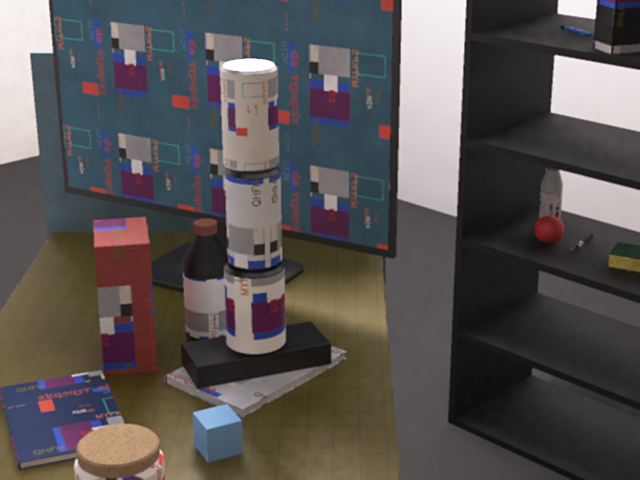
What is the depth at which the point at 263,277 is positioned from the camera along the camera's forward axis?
1379 millimetres

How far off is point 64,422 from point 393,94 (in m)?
0.591

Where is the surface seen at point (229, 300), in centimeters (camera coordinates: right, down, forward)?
(-11.0, 7.4, 140.3)

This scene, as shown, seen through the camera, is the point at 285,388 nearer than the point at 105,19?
Yes

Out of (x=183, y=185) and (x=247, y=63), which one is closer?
(x=247, y=63)

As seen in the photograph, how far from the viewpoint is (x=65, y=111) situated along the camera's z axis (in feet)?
5.938

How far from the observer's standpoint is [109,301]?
4.664 ft

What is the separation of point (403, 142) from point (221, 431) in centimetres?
285.5

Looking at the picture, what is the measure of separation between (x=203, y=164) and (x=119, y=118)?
0.161 metres

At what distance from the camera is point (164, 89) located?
1699mm

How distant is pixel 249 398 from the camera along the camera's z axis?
4.530 ft

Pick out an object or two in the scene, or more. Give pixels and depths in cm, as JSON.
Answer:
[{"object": "bottle", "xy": [204, 283], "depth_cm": 149.3}]

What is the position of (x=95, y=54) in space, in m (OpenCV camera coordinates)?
(-0.340, -0.281, 1.743)

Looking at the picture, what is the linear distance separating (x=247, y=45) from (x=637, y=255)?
105.2 cm

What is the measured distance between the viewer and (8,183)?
4297 mm

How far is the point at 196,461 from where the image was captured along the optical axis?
4.168ft

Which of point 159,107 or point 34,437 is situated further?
point 159,107

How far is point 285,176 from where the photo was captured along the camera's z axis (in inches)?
64.59
